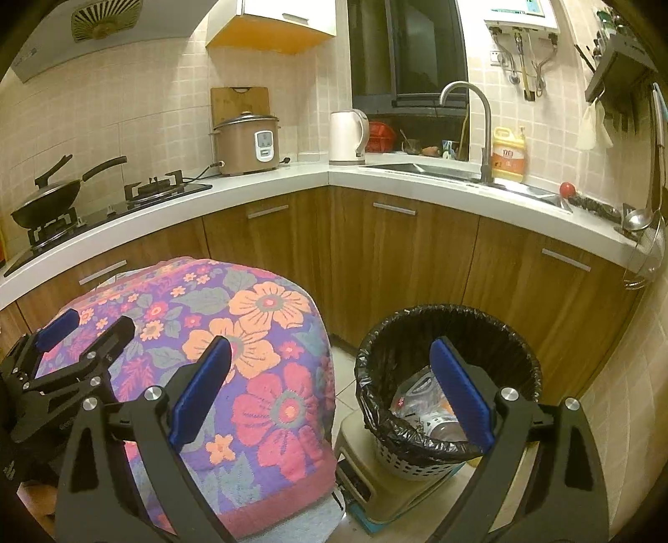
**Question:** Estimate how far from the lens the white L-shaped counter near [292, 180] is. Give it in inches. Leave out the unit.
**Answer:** 29.5

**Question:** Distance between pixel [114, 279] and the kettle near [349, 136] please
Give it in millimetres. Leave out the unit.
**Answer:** 946

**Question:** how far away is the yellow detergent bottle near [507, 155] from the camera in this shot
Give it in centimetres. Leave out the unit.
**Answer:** 76.4

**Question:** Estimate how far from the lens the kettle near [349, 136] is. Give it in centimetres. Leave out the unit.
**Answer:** 93.9

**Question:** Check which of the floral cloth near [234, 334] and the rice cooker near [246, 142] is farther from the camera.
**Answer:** rice cooker

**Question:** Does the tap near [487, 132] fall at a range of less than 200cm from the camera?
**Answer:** yes

